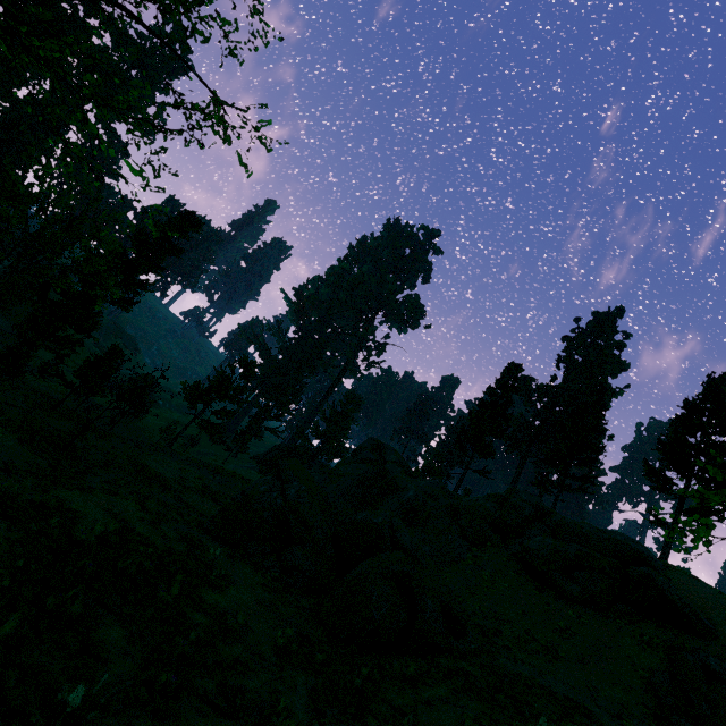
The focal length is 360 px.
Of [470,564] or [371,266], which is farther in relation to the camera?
[371,266]

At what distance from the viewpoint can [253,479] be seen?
3891 centimetres

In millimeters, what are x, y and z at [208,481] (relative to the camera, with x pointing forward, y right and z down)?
(29844, -12730, 9746)

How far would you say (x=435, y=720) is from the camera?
31.6 ft

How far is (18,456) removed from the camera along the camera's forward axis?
14.2 metres

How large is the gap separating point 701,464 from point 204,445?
60826 mm

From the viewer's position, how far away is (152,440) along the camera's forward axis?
45.2m

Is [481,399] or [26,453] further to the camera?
[481,399]

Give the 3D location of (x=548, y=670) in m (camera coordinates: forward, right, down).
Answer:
(14.42, 7.37, 12.24)

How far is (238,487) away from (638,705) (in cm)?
2893

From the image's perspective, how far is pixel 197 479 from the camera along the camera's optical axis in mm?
27812

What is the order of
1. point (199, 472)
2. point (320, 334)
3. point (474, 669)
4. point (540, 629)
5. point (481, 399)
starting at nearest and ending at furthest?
point (474, 669), point (540, 629), point (199, 472), point (481, 399), point (320, 334)

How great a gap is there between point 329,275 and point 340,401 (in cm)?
3139

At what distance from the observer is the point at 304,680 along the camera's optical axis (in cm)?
938

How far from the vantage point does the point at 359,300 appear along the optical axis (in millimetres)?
72312

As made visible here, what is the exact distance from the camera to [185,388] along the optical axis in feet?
109

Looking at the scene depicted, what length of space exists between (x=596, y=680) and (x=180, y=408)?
67687mm

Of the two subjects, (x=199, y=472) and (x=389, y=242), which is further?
(x=389, y=242)

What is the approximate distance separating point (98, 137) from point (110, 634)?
10.9 m

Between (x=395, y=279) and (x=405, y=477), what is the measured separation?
47.0 metres

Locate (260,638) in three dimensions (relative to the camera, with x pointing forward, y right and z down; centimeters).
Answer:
(1039, -294, 787)

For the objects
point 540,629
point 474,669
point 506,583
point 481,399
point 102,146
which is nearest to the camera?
point 102,146

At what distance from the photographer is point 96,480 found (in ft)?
53.6
